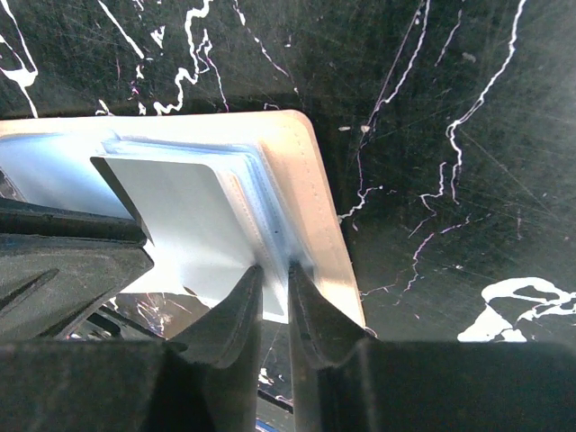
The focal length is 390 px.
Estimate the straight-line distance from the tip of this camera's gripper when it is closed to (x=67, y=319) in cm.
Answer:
8.6

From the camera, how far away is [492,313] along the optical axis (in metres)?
0.126

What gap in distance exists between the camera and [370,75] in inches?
3.50

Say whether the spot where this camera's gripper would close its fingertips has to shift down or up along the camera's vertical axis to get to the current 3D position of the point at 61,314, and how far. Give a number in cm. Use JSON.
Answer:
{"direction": "down", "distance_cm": 1.9}

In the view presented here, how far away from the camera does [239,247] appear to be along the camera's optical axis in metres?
0.141

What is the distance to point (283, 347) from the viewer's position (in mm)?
211

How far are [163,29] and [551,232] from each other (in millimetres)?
112

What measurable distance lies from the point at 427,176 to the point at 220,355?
0.224 ft

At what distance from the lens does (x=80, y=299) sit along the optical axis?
152mm

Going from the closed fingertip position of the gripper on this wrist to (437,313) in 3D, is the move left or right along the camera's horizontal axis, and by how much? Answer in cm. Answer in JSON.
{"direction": "right", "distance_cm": 5.8}

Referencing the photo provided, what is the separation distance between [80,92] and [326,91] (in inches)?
3.59

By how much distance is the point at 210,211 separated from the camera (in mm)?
132

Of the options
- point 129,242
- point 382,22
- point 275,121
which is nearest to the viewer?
point 382,22

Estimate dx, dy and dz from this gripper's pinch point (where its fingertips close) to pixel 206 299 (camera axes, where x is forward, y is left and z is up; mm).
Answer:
(39, 34, -20)

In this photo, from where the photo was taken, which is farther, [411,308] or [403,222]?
[411,308]

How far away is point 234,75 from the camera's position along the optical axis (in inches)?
4.08

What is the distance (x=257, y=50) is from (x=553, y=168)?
0.240ft

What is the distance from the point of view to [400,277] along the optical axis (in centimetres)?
13.2

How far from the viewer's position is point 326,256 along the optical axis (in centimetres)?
13.3

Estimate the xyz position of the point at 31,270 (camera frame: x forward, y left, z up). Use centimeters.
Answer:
(13.5, 9.2, -1.9)

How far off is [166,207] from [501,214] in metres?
0.107

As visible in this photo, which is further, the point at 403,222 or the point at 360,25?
the point at 403,222

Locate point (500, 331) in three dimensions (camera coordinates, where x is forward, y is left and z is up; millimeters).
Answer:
(131, -71, -39)

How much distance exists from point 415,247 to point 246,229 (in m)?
0.054

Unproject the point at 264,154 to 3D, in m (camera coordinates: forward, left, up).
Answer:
(0.108, 0.007, 0.017)

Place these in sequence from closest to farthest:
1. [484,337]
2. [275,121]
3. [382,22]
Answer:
[382,22]
[275,121]
[484,337]
